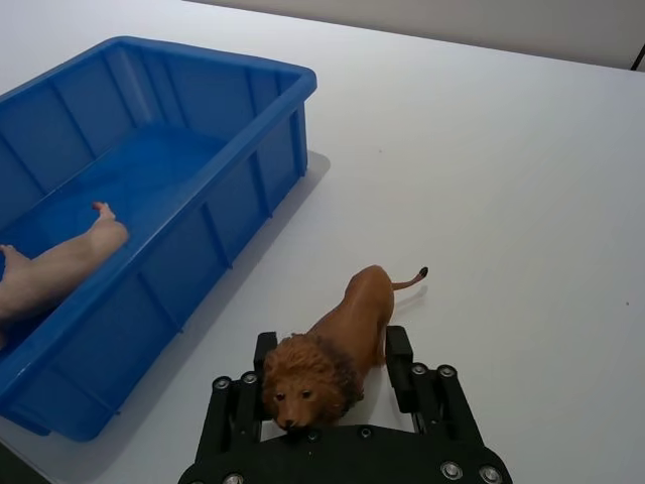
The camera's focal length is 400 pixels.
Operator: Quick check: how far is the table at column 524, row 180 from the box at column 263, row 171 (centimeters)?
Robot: 18.5 centimeters
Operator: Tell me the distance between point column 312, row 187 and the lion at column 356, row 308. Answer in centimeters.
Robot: 14.2 centimeters
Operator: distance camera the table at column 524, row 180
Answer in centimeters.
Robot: 28.0 centimeters
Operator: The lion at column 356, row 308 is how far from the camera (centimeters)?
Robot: 16.2 centimeters
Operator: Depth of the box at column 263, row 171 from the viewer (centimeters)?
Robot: 23.2 centimeters
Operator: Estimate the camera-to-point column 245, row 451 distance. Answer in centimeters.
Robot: 10.6 centimeters
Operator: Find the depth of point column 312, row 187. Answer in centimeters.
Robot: 28.5 centimeters
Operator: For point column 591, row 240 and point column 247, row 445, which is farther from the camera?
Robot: point column 591, row 240
